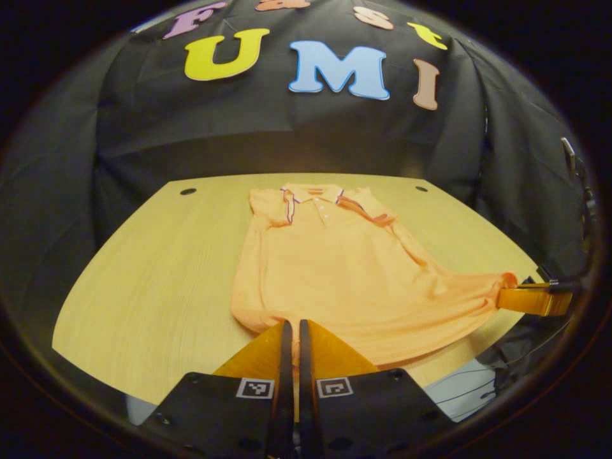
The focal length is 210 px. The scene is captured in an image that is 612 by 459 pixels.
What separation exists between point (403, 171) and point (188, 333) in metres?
0.995

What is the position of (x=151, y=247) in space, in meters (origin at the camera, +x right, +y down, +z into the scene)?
(-0.331, 0.040, 0.345)

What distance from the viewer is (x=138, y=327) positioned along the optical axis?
0.184m

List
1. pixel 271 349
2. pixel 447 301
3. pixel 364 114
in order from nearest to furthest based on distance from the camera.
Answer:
pixel 271 349 < pixel 447 301 < pixel 364 114

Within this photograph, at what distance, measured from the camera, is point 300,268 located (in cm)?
33.6

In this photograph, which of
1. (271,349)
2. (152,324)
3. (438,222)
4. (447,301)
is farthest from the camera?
(438,222)

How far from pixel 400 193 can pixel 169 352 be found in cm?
79.3

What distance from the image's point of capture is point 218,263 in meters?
0.327

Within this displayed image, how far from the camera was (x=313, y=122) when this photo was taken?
0.678 m

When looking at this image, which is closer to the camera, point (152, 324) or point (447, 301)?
point (152, 324)

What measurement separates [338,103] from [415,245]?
63.7 cm

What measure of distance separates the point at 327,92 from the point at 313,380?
0.856 m

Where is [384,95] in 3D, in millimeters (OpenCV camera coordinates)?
(323, -608, 605)

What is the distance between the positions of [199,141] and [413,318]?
0.880 meters

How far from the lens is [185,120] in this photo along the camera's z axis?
0.583 meters

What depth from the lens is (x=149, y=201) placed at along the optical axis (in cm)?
54.5

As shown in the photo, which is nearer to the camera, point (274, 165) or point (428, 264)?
point (428, 264)

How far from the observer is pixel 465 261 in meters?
0.355

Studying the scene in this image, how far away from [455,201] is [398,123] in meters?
0.438

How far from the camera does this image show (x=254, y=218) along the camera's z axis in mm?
454

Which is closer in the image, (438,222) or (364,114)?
(438,222)

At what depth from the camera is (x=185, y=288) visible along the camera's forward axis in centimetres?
26.8

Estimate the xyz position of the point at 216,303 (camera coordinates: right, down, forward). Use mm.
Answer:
(-127, 119, 254)
